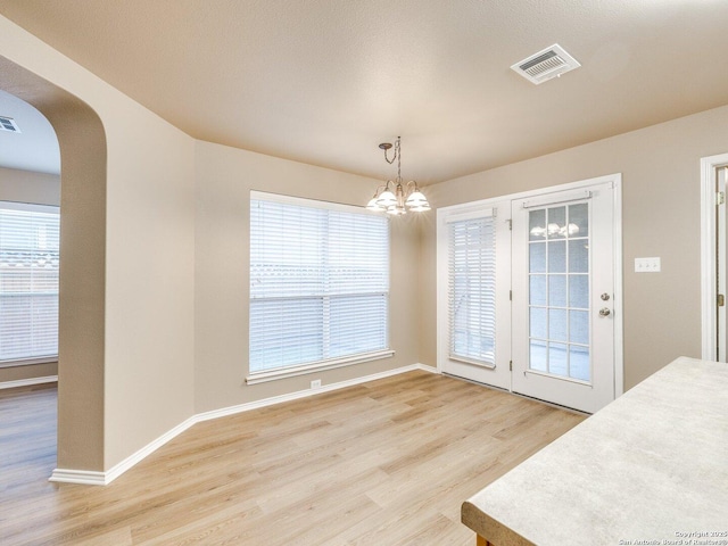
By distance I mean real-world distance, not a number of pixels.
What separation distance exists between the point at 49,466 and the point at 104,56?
268 cm

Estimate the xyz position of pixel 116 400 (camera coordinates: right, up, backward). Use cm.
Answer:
(-164, -85, -232)

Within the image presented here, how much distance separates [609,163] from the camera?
10.2 ft

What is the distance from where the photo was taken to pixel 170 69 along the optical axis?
2070 mm

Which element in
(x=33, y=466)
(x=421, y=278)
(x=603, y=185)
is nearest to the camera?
(x=33, y=466)

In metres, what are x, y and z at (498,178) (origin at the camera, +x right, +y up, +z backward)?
(1.51, 1.07, -3.92)

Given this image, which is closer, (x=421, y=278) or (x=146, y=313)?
(x=146, y=313)

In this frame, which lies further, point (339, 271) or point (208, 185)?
point (339, 271)

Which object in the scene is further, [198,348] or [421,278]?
[421,278]

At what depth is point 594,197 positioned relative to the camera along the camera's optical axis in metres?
3.20

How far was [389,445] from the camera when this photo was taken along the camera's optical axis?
2.70 metres

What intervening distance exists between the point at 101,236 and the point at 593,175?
3.96 meters

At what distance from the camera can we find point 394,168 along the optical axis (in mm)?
3982

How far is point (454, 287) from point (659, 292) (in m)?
2.03

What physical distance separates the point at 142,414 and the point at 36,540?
0.86 m

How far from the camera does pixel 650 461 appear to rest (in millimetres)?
879

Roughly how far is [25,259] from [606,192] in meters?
6.46

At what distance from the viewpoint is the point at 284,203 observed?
3.67 m

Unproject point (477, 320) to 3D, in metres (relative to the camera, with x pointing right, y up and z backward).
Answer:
(1.36, -0.57, -4.20)

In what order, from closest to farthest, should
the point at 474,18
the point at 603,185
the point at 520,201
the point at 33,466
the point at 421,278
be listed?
the point at 474,18
the point at 33,466
the point at 603,185
the point at 520,201
the point at 421,278

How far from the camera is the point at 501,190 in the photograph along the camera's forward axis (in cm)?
390

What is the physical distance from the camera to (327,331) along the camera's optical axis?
3.97m

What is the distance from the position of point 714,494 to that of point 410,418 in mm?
2624
